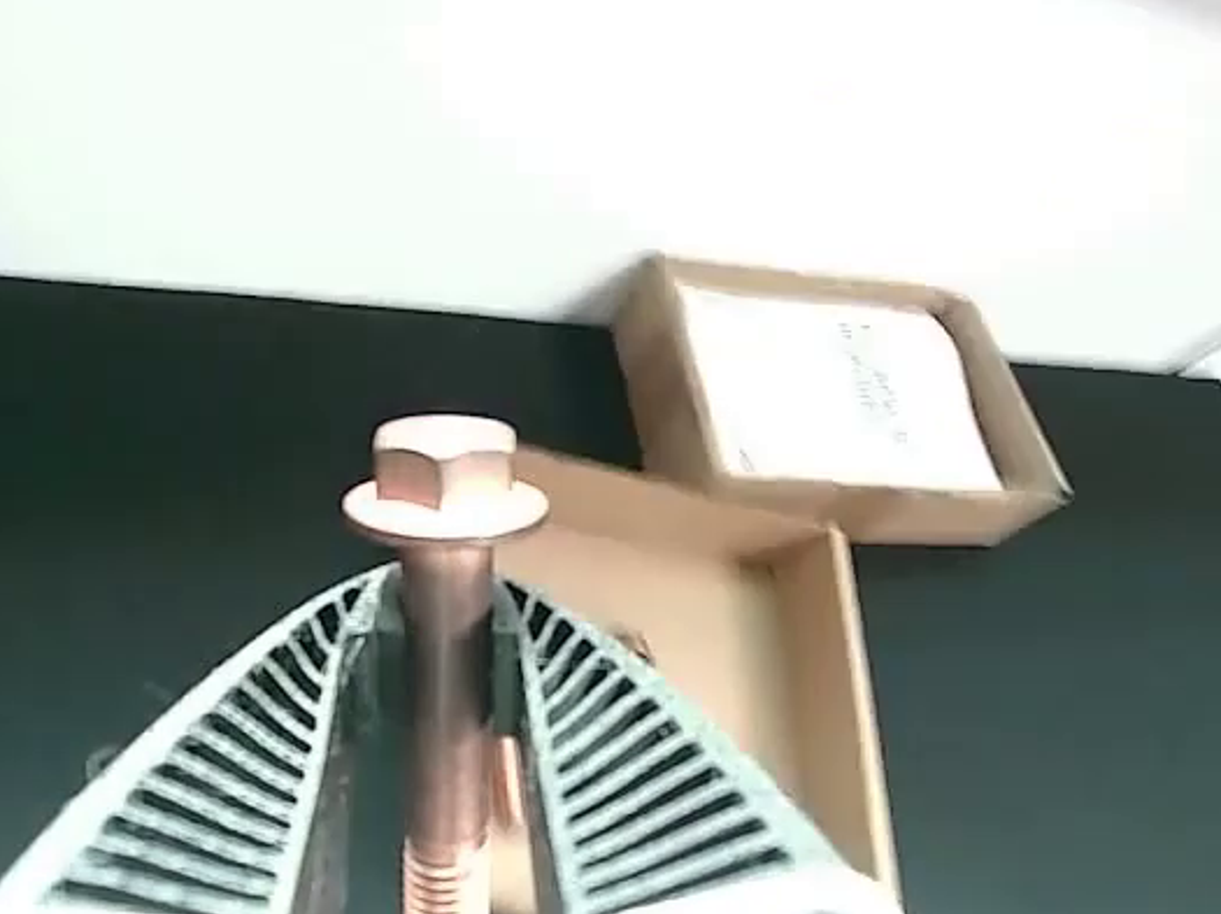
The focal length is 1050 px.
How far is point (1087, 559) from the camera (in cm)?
51.0
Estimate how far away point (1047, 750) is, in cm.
43.9
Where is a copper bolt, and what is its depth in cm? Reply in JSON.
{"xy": [443, 496], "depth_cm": 12.4}
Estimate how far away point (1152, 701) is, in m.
0.47
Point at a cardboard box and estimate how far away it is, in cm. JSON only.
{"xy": [670, 408], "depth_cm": 43.3}
